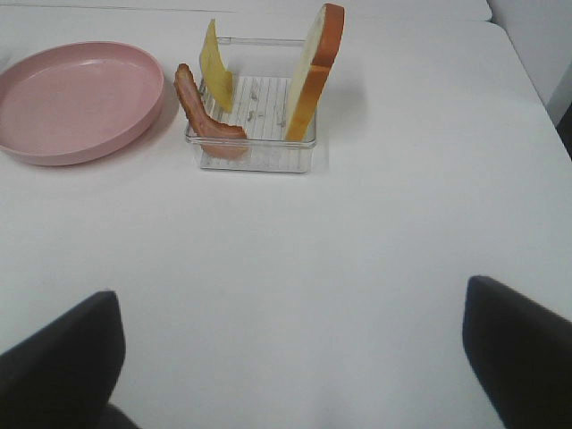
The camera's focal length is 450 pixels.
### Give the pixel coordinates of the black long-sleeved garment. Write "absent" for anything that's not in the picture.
absent

### please estimate depth for the bread
Tell me briefly. Write "absent" for anything that's not in the picture.
I'd estimate 0.429 m.

### Depth estimate for the spot at pixel (399,378), please. Tell me briefly.
Its depth is about 0.342 m.

### How far is the spot at pixel (69,338) located from the spot at pixel (276,289)? Tell me briefly.
Estimated: 0.305 m.

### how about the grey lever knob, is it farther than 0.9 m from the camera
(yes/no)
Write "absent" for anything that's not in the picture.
absent

